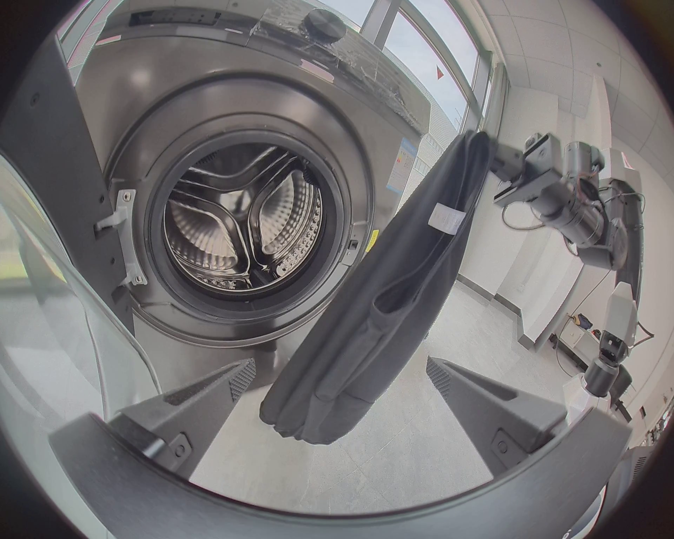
Is the distance from the camera to point (380, 165) smaller than the distance from the camera to point (302, 245)?
A) No
B) Yes
B
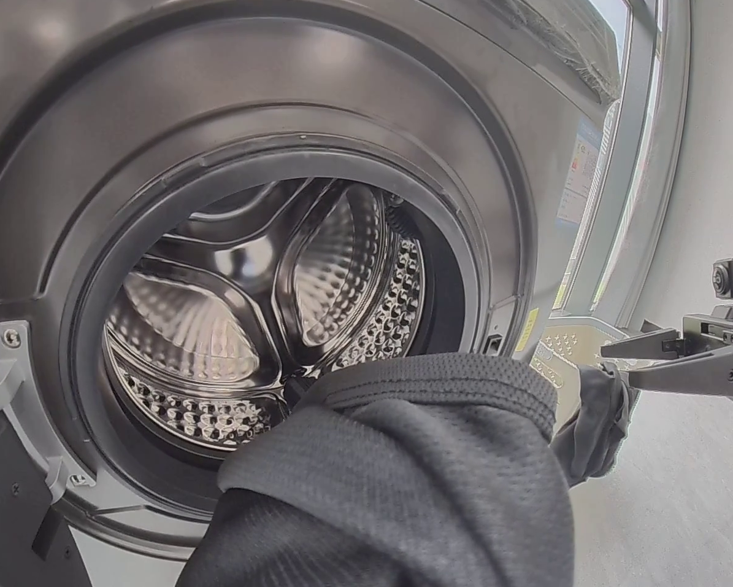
Is the distance from the camera to point (503, 29) smaller than the distance from the camera to point (564, 180)?
A) Yes
B) No
A
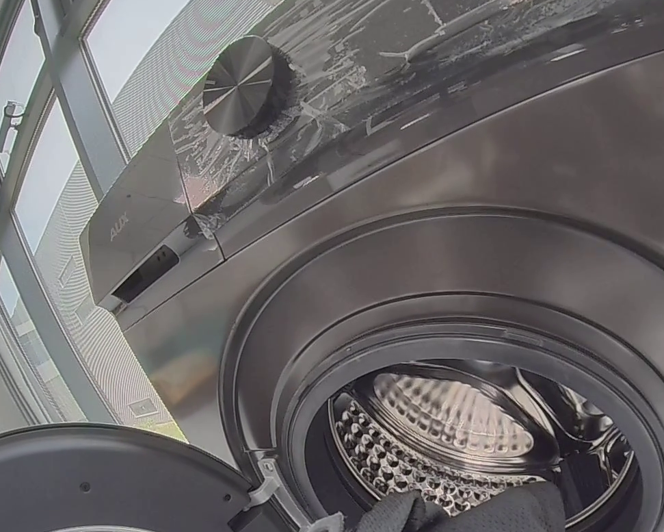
Is the distance from the camera to point (23, 362) smaller than the distance from the camera to point (399, 224)?
A) No
B) Yes
A
